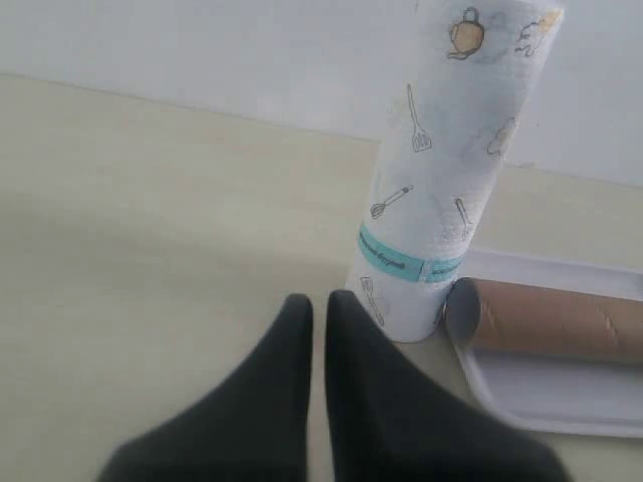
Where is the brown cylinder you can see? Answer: The brown cylinder is lying in a shallow, pale tray.
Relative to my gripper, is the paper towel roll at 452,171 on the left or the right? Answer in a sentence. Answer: The answer is right.
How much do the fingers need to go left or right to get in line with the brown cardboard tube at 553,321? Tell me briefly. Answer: 16.3 cm to the right.
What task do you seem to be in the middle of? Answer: I seem to be handling items on a table, perhaps about to pick up or move one, but nothing is in my gripper and the exact task isn't clear.
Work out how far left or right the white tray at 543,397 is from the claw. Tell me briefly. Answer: Best guess: 15.7 cm to the right.
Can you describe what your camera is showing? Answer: A white paper towel roll printed with kitchen items and wrapped in a teal band stands on a pale wooden-looking surface beside a pale tray holding a brown cylinder, with dark, blurry gripper fingers at the bottom.
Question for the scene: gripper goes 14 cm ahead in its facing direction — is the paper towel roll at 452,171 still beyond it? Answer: Yes.
